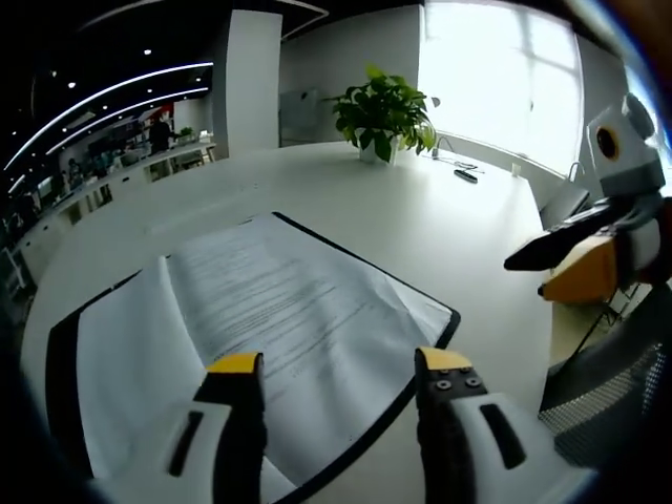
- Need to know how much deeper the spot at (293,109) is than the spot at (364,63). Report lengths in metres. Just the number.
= 0.9
